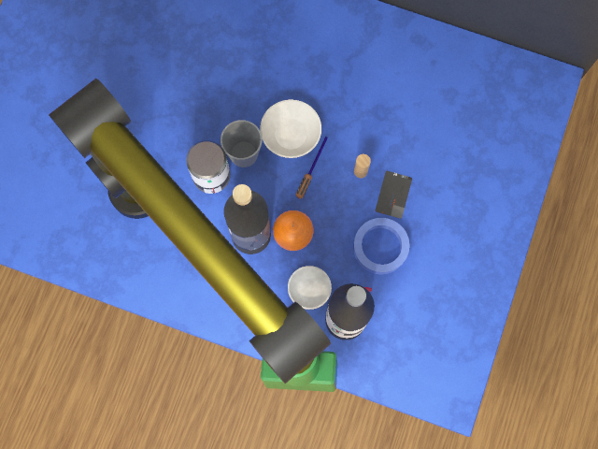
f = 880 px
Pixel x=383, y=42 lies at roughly 179 cm from the camera.
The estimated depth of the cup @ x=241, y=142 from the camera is 173 cm.
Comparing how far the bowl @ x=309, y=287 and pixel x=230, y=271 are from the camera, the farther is the bowl @ x=309, y=287.
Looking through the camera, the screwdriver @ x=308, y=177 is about 171 cm away.
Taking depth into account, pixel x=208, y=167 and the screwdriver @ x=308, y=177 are 21 cm apart.
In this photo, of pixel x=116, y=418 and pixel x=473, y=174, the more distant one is pixel x=116, y=418.
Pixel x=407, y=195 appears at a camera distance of 171 cm.
